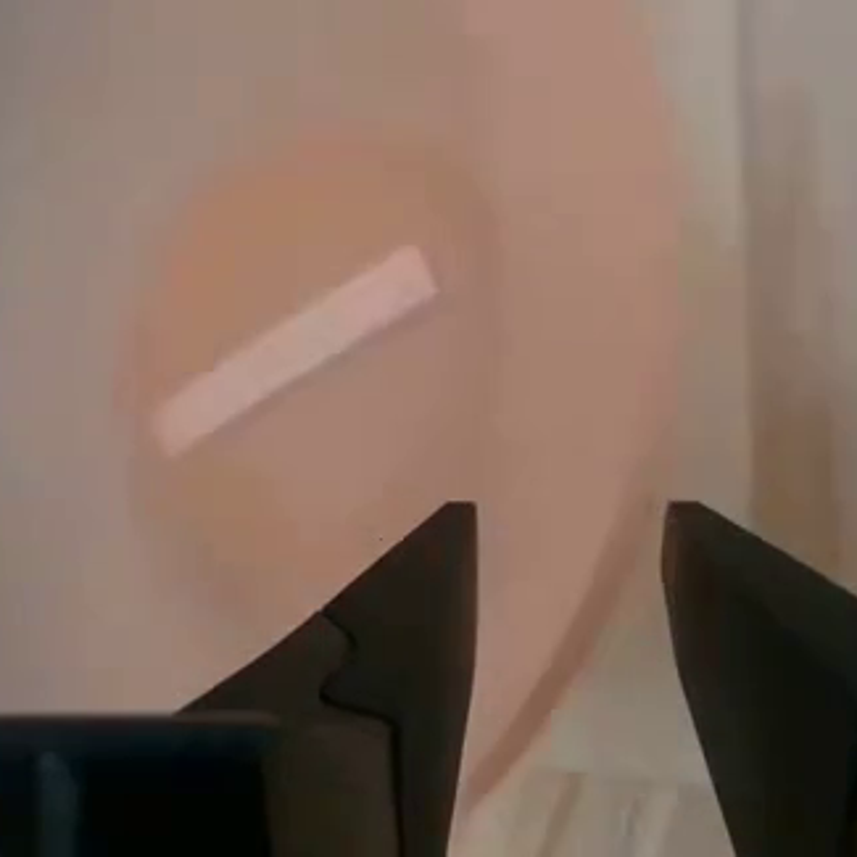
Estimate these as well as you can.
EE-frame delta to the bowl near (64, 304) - 115 millimeters left, 4 millimeters up, 99 millimeters forward
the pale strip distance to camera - 178 millimeters
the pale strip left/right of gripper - left
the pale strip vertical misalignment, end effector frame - 2 millimeters up
